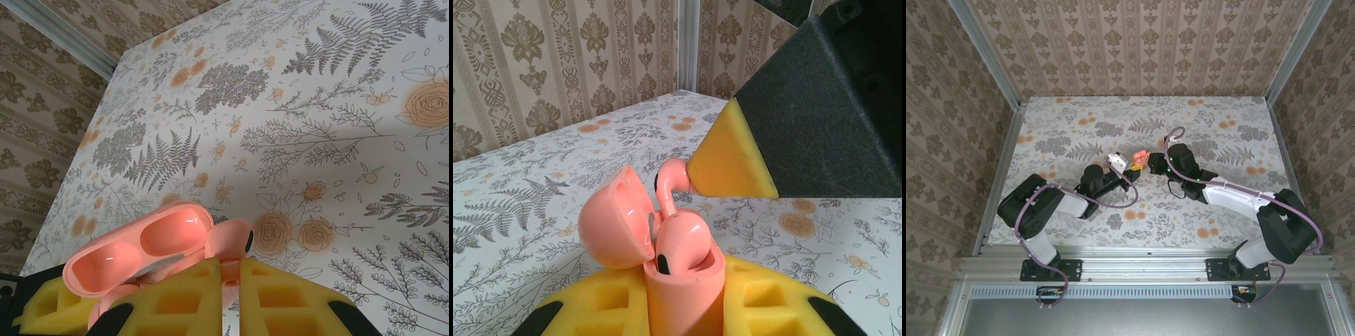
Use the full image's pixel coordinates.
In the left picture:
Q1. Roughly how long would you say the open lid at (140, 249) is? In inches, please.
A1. 2.3 in.

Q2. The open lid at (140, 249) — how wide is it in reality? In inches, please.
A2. 0.8 in.

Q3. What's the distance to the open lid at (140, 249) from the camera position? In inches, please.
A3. 4.2 in.

